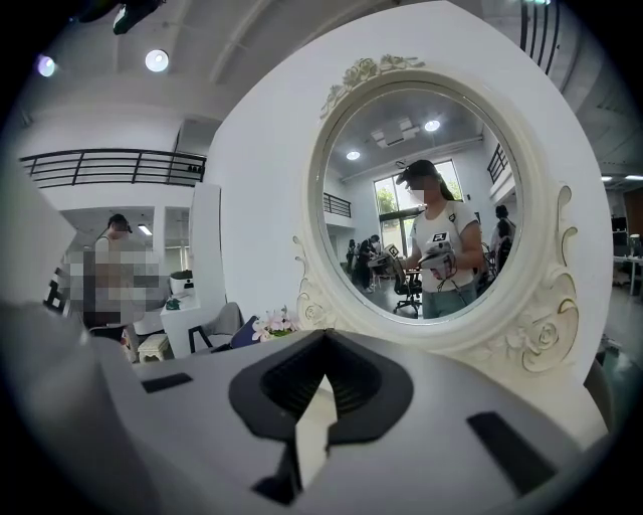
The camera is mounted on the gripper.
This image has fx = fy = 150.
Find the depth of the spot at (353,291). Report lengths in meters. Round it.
0.35 m
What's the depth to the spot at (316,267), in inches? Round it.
15 in
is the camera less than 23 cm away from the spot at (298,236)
No
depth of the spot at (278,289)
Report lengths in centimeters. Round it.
61 cm
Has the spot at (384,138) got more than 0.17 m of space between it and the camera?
Yes
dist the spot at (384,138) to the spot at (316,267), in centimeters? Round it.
35 cm
